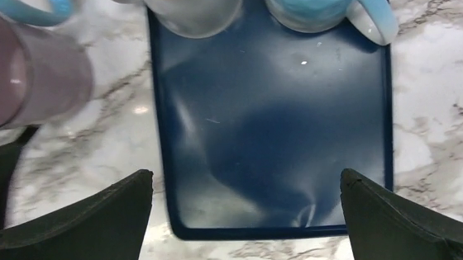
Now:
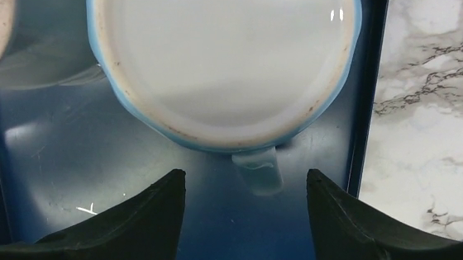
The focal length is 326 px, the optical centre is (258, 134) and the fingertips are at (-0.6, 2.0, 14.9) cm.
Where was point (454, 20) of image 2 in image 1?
out of view
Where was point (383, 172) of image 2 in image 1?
[410, 76]
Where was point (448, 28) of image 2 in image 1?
out of view
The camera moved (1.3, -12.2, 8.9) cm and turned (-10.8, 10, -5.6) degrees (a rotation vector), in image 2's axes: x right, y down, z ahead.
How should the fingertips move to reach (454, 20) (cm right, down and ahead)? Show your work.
Same point in image 1: out of view, so can't triangulate
Depth ≈ 18.4 cm
Right of the camera ≈ 11.2 cm
Down from the camera ≈ -6.6 cm
Offset = (right, down, depth) - fingertips = (11.2, -6.6, 18.4) - (-0.6, 2.0, 14.9) = (11.8, -8.6, 3.5) cm
Between the fingers? no
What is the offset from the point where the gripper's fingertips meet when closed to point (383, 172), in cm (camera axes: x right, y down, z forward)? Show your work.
Same point in image 1: (410, 76)
Lens distortion: small
Corrected for the turn = (410, 76) rotated by (10.8, -10, 5.6) degrees = (358, 28)
Shift in y = 28 - 172 = -144 px
Pixels from centre = 28 - 134 = -106 px
Depth = (focal length * move down - pixels from centre * move ahead) / shift = (326 * (-12.2) - (-106) * 8.9) / (-144) = (-3977.2 - (-943.4)) / (-144) = -3033.8 / (-144) = 21.1 cm
Right of the camera = (x - centre x) * depth / focal length = (383 - 258) * 21.1 / 326 = 8.1 cm
Down from the camera = (y - centre y) * depth / focal length = (172 - 134) * 21.1 / 326 = 2.5 cm
Offset = (right, down, depth) - fingertips = (8.1, 2.5, 21.1) - (-0.6, 2.0, 14.9) = (8.7, 0.5, 6.2) cm
Between the fingers? no
